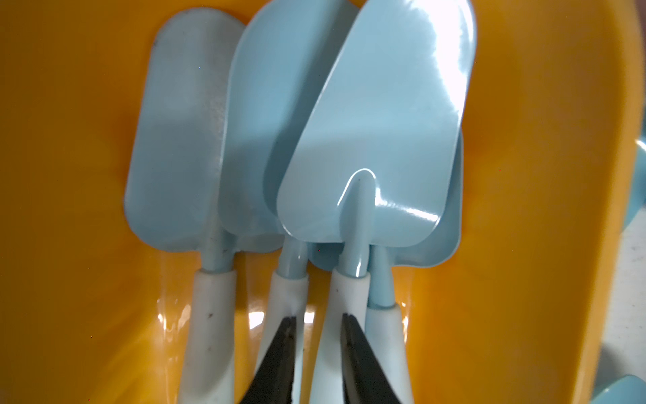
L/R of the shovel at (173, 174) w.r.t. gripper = Left.
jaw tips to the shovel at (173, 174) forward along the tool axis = 27mm.
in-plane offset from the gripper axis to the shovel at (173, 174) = 61mm left / 53mm up.
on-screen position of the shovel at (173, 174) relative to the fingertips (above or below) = Above.
